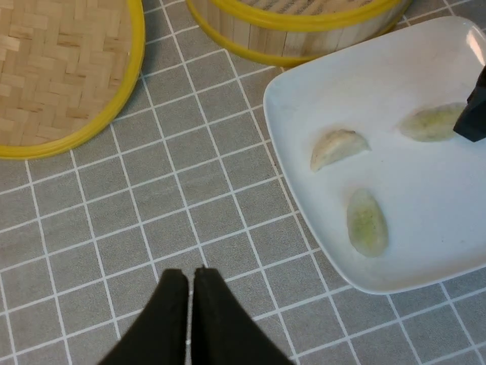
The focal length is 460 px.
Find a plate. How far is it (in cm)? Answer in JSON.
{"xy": [436, 202], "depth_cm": 42.0}
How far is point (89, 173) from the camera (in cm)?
46.4
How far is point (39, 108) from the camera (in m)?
0.481
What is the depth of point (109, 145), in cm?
47.2
